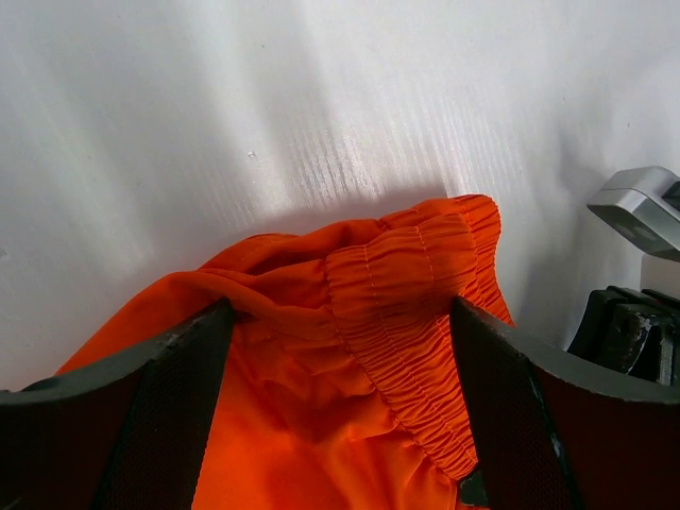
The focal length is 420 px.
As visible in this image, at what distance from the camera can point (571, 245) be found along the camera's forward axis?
8.51 inches

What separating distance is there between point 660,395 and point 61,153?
15.9 cm

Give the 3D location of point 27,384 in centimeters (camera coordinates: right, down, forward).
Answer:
(-10.4, 4.0, 13.2)

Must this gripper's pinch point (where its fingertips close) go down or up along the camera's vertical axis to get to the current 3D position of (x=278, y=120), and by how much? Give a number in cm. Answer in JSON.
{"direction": "up", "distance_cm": 6.8}

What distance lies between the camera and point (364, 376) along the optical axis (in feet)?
0.489

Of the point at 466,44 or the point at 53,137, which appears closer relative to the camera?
the point at 53,137

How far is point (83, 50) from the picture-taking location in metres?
0.121

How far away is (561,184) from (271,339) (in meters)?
0.163

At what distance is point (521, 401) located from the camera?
0.295 feet

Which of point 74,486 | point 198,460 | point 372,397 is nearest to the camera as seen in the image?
point 74,486

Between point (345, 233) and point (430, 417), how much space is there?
0.079 meters

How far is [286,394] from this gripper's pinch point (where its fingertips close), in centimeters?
3.7

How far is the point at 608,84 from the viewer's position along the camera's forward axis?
204mm

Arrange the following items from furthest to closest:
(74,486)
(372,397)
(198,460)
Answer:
(372,397) > (198,460) > (74,486)

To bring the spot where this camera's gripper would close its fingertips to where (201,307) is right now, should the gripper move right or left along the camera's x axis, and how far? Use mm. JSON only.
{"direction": "left", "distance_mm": 46}

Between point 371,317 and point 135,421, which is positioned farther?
point 371,317

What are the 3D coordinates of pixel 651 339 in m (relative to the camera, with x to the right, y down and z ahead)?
(0.124, 0.032, 0.163)

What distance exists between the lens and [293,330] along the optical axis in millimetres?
138

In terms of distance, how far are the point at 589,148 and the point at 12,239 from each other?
0.247 metres

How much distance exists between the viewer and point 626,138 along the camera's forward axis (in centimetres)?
21.7

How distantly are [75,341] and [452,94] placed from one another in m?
0.170

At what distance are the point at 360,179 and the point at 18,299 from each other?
12.3 cm

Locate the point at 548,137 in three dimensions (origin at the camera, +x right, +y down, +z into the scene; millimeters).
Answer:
(99, -59, 196)

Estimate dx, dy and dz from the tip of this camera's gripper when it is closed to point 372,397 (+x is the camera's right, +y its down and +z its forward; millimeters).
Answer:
(12, 34, 3)

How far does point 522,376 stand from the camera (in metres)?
0.089

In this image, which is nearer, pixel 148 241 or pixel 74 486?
pixel 74 486

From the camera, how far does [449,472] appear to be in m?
0.170
